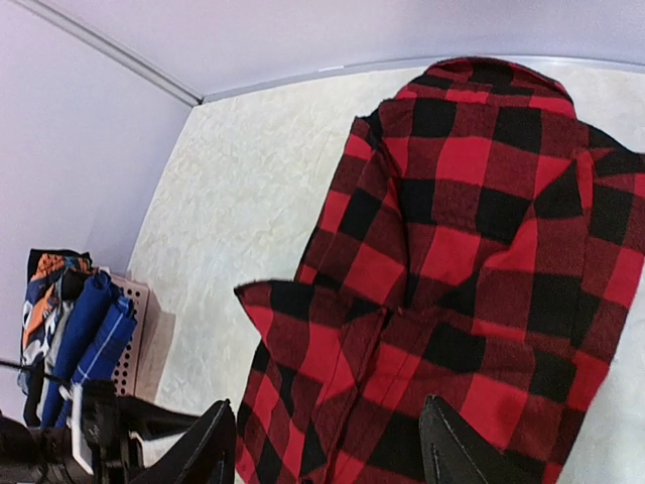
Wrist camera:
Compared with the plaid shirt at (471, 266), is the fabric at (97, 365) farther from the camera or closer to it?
farther

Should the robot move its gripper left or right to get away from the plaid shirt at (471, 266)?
left

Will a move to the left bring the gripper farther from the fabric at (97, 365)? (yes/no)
No.

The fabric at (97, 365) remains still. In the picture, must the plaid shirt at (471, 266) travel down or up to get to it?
down

